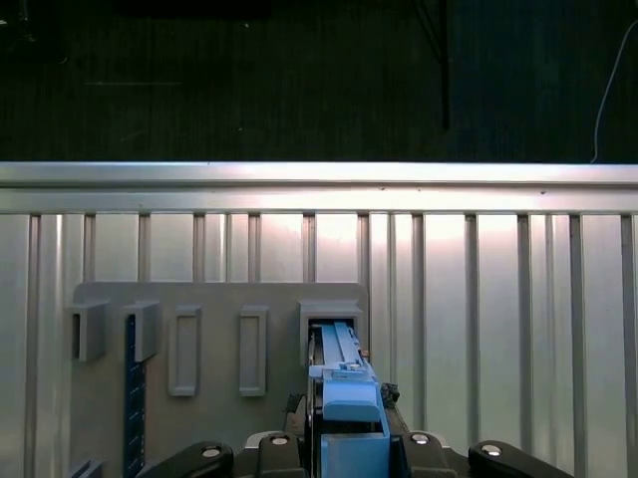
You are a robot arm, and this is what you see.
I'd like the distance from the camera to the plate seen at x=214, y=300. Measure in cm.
approximately 27.3 centimeters

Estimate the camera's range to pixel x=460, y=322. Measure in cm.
approximately 28.9 centimeters

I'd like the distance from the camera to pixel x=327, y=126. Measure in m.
approximately 1.104 meters

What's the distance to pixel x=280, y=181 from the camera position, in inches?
approximately 11.3 inches

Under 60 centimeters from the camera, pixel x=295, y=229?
yes

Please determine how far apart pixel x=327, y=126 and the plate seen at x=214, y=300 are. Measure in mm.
approximately 914 millimeters

